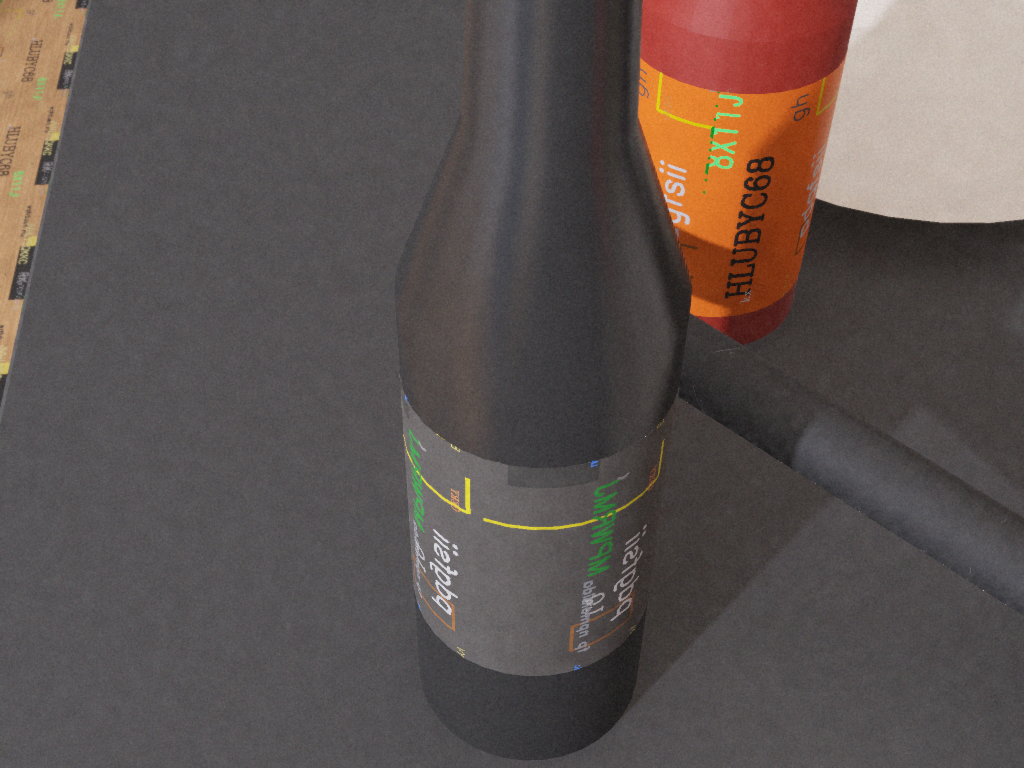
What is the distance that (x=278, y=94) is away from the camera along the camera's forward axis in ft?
1.84

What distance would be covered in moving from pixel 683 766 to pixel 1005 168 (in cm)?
29.9

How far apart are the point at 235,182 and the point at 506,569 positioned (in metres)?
0.28

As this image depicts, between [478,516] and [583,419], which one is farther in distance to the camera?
[478,516]

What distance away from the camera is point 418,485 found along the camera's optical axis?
0.953 ft

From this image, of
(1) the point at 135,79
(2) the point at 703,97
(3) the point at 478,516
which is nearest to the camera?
(3) the point at 478,516

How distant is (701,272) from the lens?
16.98 inches

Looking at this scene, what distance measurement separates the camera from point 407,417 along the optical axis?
28.1 centimetres

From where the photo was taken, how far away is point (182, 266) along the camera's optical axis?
1.582ft

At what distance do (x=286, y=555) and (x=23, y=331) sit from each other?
0.458 feet

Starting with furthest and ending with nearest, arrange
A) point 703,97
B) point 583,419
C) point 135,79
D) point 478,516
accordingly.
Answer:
point 135,79 → point 703,97 → point 478,516 → point 583,419

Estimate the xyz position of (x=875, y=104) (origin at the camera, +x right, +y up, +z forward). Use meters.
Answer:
(0.152, 0.117, 0.555)

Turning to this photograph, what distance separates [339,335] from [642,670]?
164mm

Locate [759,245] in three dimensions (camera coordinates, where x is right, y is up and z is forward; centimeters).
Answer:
(7.9, 4.4, 42.5)

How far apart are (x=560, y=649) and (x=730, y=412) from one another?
8.8 centimetres

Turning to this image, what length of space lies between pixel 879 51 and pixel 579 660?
0.37 metres

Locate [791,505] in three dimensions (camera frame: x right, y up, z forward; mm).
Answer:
(86, -37, 407)

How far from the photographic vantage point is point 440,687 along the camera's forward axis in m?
0.34

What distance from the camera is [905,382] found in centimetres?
44.5

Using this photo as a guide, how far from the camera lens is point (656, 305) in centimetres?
25.0

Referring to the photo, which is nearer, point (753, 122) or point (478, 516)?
point (478, 516)

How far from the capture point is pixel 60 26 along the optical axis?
1.80m
